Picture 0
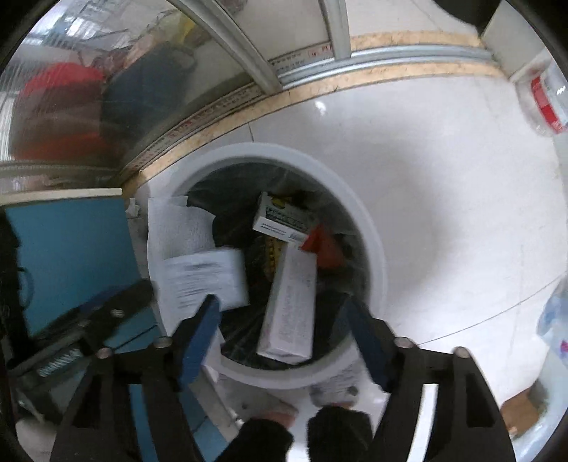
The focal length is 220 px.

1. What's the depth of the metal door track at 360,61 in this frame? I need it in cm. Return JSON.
{"value_cm": 32.1}
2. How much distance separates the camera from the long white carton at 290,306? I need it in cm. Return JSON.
{"value_cm": 22.2}
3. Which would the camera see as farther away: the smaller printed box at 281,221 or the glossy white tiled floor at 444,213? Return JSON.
{"value": "glossy white tiled floor"}
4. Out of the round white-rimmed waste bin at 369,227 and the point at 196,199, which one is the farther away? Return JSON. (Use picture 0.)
{"value": "point at 196,199"}
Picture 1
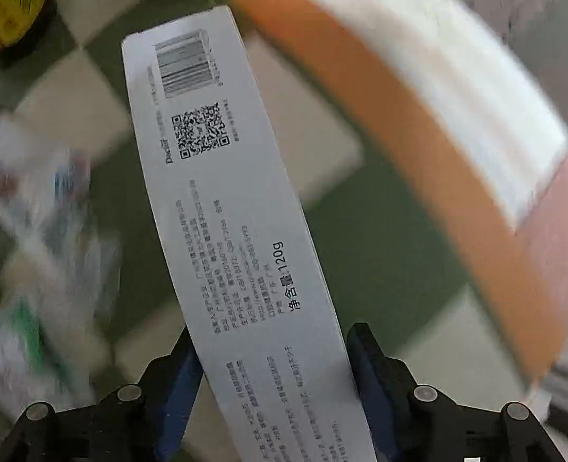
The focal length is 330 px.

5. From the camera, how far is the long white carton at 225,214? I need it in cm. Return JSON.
{"value_cm": 9.3}
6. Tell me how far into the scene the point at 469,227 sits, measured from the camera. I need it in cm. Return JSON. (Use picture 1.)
{"value_cm": 13.8}
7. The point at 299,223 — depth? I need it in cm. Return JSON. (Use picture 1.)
{"value_cm": 9.5}
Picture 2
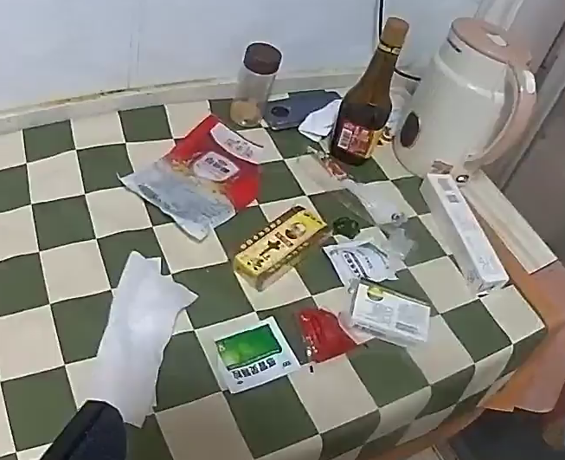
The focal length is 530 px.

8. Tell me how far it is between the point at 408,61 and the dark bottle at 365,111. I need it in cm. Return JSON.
{"value_cm": 31.7}
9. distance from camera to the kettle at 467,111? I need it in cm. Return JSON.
{"value_cm": 73.5}
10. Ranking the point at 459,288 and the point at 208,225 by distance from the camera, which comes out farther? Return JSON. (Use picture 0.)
{"value": "point at 459,288"}
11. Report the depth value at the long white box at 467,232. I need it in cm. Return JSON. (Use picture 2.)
{"value_cm": 73.3}
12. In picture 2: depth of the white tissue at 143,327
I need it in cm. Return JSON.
{"value_cm": 56.8}
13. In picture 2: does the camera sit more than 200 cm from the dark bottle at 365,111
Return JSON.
{"value": false}
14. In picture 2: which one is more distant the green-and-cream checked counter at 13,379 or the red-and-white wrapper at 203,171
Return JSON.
{"value": "red-and-white wrapper"}
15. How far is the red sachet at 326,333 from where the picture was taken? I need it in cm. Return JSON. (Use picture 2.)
{"value_cm": 61.0}
